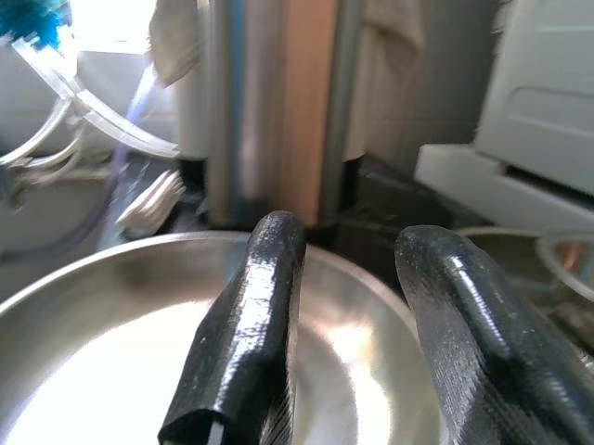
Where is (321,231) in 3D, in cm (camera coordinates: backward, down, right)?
(-30.9, 1.2, 2.1)

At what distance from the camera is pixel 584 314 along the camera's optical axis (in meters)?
0.195

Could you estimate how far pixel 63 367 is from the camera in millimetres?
167

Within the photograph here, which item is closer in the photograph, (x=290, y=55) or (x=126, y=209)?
(x=290, y=55)

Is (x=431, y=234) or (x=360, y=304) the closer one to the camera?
(x=431, y=234)

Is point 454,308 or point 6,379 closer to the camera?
point 454,308

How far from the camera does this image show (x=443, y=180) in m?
0.491

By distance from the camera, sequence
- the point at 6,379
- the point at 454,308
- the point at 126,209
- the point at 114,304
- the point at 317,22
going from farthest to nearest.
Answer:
the point at 126,209 → the point at 317,22 → the point at 114,304 → the point at 6,379 → the point at 454,308

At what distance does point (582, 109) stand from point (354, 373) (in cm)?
33.3

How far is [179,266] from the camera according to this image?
0.209m

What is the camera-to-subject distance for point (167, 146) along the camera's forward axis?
409mm

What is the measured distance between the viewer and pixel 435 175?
504mm

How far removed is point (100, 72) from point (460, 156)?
0.444m

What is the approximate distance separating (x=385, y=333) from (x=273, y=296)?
0.406ft

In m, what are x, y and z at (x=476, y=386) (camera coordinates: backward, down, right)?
(-0.060, 0.028, 0.030)

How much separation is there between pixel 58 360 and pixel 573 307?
26.2 centimetres

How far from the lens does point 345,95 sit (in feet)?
0.885

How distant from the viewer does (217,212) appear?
0.975 feet

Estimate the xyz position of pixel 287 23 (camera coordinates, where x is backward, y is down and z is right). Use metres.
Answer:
(-0.239, -0.125, -0.006)

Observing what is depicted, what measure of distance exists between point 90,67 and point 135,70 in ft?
0.158

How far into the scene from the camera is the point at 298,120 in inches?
10.51

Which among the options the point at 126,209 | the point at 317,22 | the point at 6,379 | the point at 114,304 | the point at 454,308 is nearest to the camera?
the point at 454,308

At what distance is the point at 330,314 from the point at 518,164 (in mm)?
322
